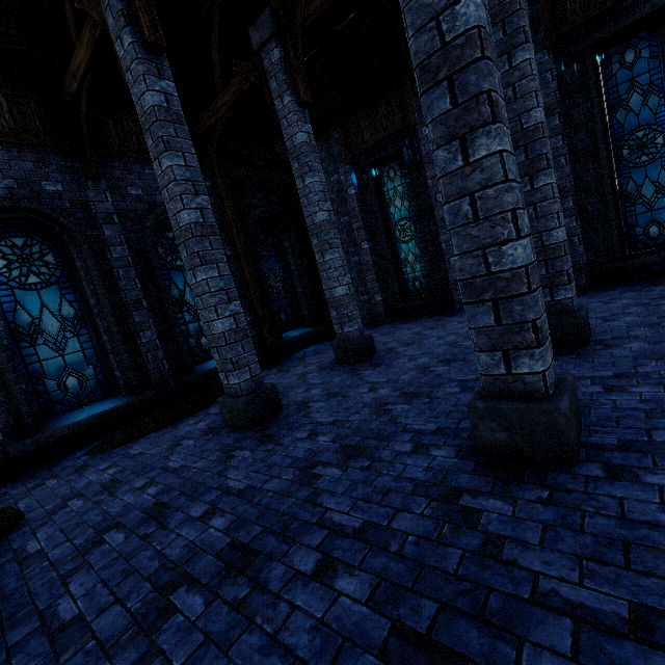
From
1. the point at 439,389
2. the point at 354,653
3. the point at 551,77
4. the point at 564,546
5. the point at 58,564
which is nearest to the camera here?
the point at 354,653

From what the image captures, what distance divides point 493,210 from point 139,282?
7.68m

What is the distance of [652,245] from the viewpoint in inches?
310

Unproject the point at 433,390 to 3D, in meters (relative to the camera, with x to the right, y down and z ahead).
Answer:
(1.43, 0.81, 4.69)

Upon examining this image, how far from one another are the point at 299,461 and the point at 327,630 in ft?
6.35

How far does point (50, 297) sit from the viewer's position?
6727 mm

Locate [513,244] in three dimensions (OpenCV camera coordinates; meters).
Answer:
(1.30, -0.63, 2.39)

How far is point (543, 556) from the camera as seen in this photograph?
1.86 meters

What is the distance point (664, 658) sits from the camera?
1.32 meters

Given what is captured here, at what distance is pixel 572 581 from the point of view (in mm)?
1691

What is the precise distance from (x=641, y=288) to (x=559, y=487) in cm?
746

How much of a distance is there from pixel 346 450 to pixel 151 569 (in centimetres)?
197

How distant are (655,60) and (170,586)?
475 inches

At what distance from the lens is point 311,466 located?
3520 millimetres

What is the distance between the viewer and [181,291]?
28.8 feet

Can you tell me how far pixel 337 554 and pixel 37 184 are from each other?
8.38m

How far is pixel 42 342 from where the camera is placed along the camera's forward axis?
6551mm

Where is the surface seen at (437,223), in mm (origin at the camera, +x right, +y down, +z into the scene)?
(3251, -3347, 10250)

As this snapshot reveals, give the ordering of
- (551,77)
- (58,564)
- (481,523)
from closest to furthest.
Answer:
(481,523), (58,564), (551,77)

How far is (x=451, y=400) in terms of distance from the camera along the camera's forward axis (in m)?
4.20

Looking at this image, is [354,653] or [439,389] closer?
[354,653]

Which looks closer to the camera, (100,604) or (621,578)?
(621,578)

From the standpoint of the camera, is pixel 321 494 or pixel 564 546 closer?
pixel 564 546
